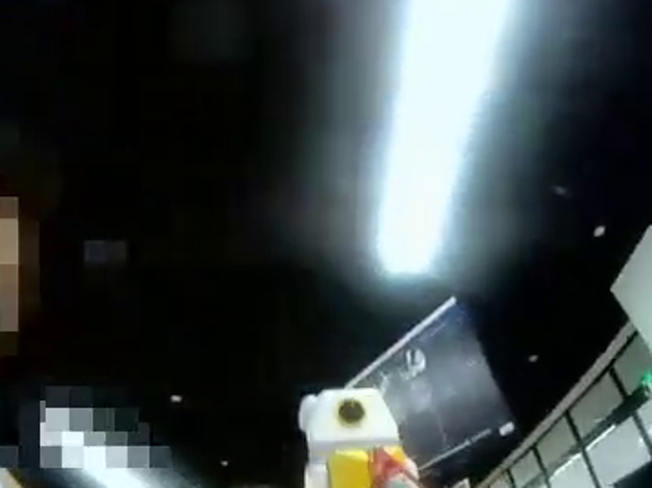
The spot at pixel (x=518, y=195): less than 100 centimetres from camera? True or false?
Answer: false
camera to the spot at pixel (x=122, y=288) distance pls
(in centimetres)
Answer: 235.7
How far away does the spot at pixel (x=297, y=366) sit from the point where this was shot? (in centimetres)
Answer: 291.1
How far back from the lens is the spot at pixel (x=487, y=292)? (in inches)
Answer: 102.1
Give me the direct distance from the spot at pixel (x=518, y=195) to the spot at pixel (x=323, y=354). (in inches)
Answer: 70.9
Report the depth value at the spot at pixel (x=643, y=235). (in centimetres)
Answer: 225.2
